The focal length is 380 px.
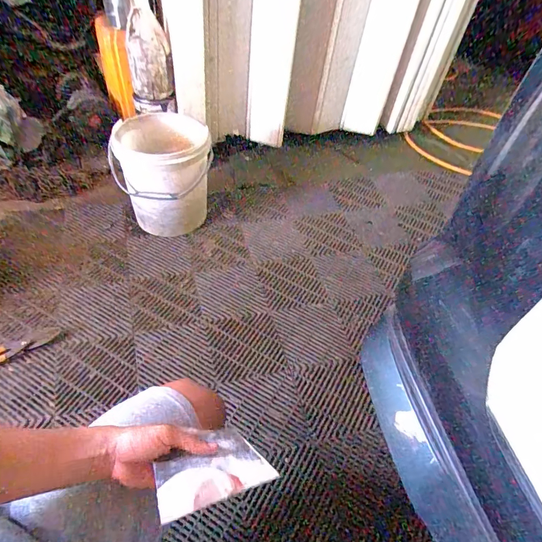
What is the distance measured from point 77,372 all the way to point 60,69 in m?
1.292

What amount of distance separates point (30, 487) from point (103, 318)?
0.692 metres

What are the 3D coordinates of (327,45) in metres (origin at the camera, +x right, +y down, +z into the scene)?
(0.201, -0.814, 1.489)

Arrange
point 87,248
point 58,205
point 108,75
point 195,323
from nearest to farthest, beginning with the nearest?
point 195,323 → point 87,248 → point 58,205 → point 108,75

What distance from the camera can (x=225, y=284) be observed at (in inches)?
46.95

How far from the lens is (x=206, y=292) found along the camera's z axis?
3.781 ft

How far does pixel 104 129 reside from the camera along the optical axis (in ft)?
4.992

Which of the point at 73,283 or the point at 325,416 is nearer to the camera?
the point at 325,416

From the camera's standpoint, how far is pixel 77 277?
1128 millimetres

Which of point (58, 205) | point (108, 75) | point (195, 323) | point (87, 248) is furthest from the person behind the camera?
point (108, 75)

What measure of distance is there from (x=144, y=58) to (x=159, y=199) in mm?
577

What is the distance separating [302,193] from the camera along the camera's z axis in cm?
152.6

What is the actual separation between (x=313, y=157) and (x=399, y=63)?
0.461 meters

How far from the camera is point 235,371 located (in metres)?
0.993

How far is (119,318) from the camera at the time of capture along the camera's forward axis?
3.451 ft

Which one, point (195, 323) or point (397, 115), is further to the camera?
point (397, 115)

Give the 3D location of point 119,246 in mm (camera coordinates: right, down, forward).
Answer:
(-506, -77, 1246)

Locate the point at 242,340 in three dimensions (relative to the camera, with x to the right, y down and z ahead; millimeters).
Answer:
(-84, 200, 1061)

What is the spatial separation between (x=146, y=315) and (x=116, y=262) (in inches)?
9.82

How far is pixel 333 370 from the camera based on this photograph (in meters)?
1.039

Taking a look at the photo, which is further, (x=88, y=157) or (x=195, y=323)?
(x=88, y=157)

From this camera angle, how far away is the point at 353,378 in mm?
1037

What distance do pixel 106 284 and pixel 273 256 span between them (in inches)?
21.38
